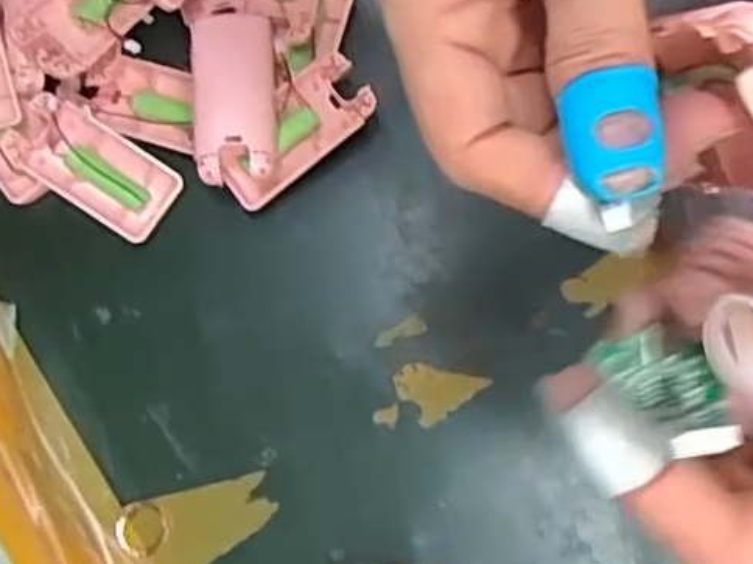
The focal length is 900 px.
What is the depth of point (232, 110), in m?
0.482
